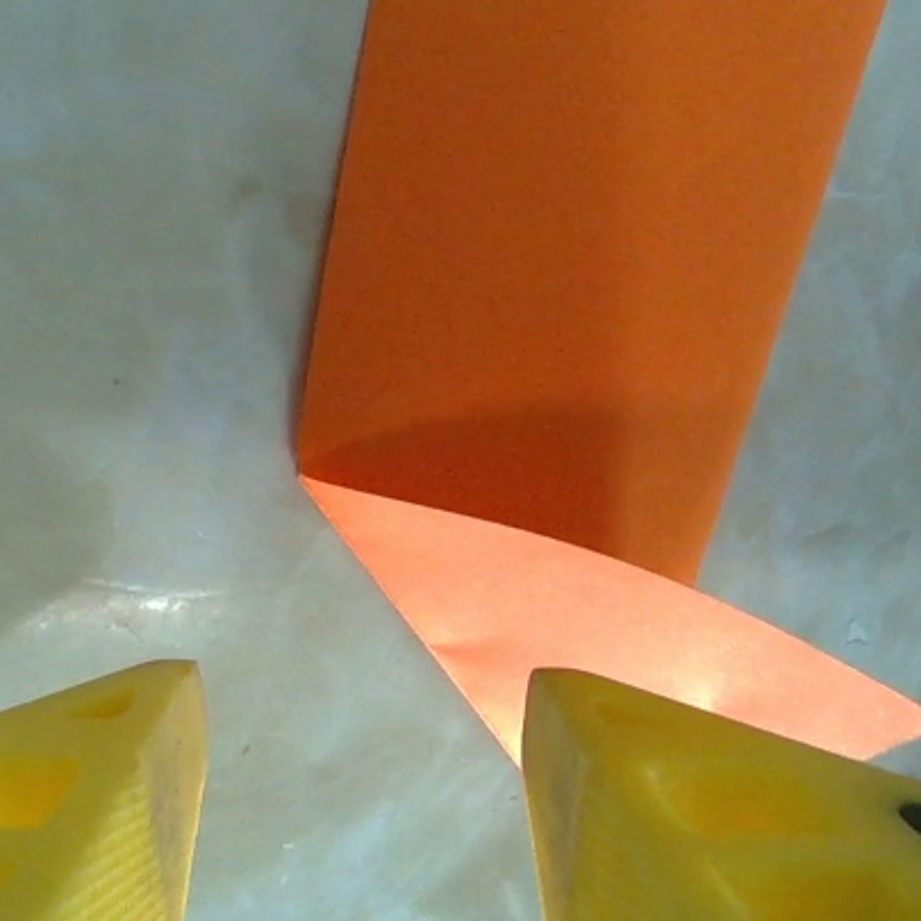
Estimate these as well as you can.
* **up-down alignment to the orange paper near (624, 21), tool frame:** 0.063 m up
* **the orange paper near (624, 21) side-to-side offset relative to the gripper:** 0.035 m to the right
* **approach-axis distance from the gripper tips to the orange paper near (624, 21):** 0.061 m
